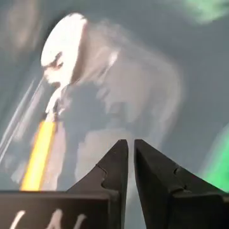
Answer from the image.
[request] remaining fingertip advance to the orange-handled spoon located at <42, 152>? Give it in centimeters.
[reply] 8.3 centimeters
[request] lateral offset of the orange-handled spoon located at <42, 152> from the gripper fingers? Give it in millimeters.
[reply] 80 millimeters left
